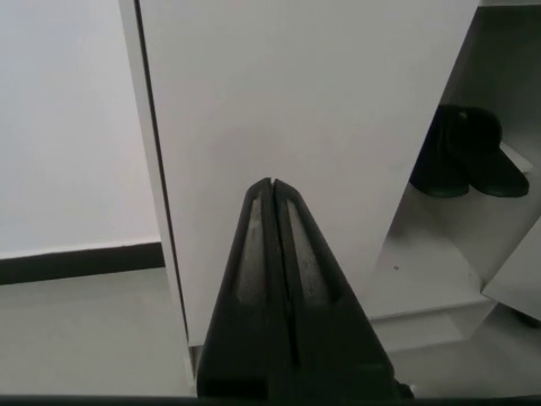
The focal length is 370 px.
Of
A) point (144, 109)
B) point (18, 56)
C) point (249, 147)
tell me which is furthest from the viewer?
point (18, 56)

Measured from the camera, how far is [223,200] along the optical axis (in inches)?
14.89

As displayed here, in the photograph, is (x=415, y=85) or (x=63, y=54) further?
(x=63, y=54)

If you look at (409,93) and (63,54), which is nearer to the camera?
(409,93)

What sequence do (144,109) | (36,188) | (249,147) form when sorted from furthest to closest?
(36,188) → (249,147) → (144,109)

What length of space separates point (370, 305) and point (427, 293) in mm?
117

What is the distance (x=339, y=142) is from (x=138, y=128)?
41.2 centimetres

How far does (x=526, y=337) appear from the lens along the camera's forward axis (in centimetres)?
84.3

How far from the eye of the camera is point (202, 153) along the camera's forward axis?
0.34 meters

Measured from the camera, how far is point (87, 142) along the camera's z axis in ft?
2.08

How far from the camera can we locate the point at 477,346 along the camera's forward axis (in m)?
0.81

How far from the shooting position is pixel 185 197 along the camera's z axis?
0.36 metres

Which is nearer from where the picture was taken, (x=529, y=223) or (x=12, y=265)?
(x=529, y=223)

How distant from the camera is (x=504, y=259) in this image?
65.5 cm

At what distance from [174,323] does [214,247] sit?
428 millimetres

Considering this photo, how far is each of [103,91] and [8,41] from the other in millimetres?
143

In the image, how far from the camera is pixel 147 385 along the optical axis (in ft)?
2.23

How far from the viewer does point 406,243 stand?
2.542ft

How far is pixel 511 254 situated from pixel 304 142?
485 millimetres

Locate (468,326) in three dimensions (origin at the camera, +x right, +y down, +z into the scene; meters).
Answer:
(0.401, 0.252, 0.774)

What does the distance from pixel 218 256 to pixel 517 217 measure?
503 millimetres

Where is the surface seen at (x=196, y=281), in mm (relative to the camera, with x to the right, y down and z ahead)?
(-93, 98, 456)

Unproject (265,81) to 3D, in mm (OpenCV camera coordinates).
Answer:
(-5, -100, 306)
